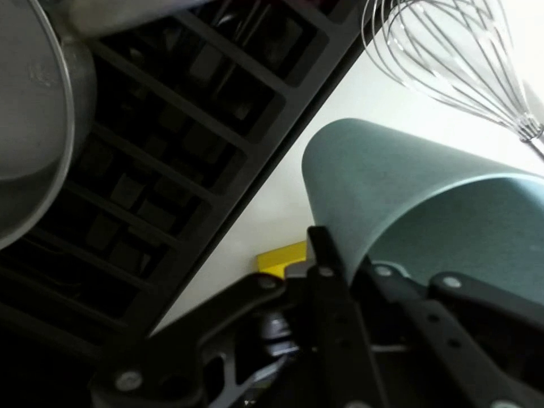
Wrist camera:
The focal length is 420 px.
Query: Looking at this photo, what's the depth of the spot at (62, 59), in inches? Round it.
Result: 7 in
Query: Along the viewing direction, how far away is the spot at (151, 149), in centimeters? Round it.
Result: 34 cm
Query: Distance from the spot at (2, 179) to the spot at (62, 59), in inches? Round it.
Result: 6 in
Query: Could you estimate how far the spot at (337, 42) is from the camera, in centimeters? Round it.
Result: 29 cm
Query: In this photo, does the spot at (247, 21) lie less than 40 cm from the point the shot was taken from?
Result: yes
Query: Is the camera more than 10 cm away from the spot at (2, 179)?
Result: yes
